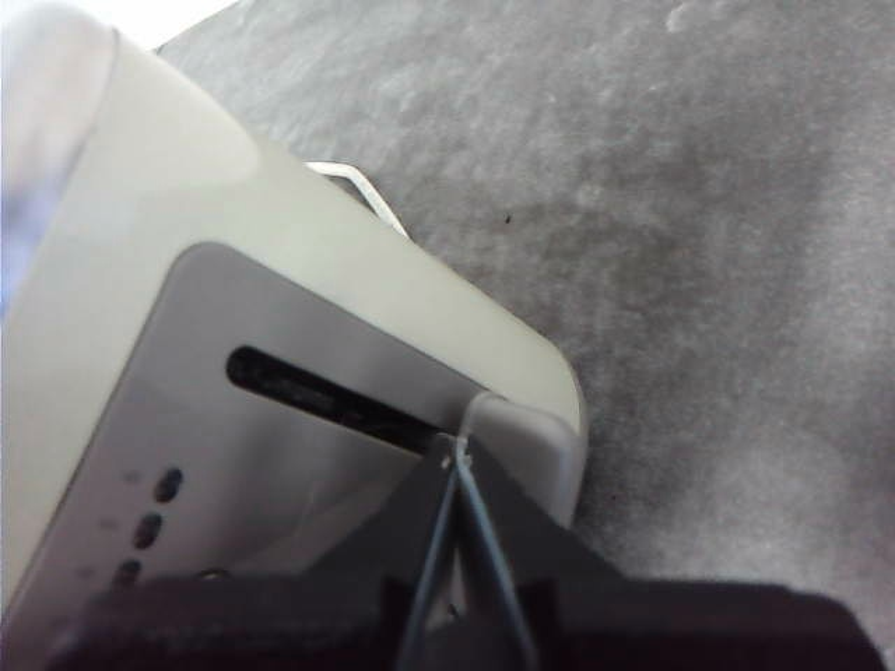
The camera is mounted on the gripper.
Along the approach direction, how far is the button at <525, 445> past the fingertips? Roughly 3.6 centimetres
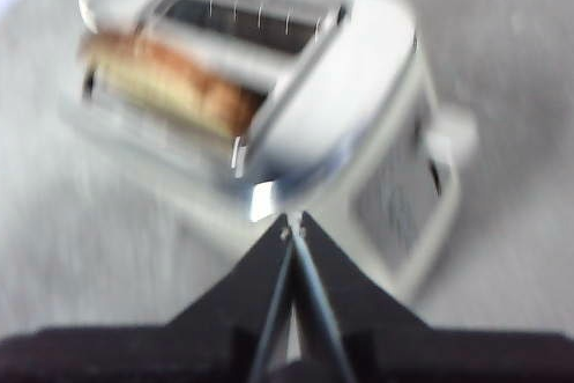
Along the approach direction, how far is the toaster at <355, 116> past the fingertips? Roughly 13.3 centimetres
